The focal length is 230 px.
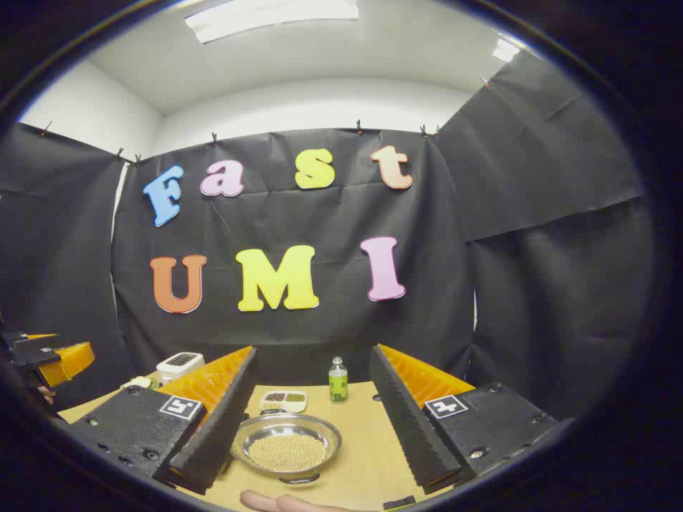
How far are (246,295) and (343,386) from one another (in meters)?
0.594

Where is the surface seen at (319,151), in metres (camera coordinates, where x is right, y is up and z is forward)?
(-0.100, 0.638, 1.112)

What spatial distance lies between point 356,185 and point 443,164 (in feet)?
1.888

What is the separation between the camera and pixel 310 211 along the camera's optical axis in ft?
3.414

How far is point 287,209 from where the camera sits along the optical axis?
102.8 cm

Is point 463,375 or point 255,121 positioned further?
point 255,121

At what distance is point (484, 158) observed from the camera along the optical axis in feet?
2.743

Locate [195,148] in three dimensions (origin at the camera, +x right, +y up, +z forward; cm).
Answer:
(-83.0, 74.1, 100.0)

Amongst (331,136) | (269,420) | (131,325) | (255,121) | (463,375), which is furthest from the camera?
(255,121)

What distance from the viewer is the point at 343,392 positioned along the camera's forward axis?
0.619 metres

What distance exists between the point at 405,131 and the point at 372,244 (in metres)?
0.912

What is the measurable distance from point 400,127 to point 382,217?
0.846m

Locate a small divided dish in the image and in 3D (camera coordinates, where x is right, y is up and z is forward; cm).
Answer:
(283,401), at (-18.2, -57.4, 62.4)

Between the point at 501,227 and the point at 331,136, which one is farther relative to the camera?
the point at 331,136

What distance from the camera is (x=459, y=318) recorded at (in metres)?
0.964

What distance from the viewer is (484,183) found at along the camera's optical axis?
866 millimetres

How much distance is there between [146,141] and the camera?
1.544 metres

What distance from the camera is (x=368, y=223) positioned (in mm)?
1049
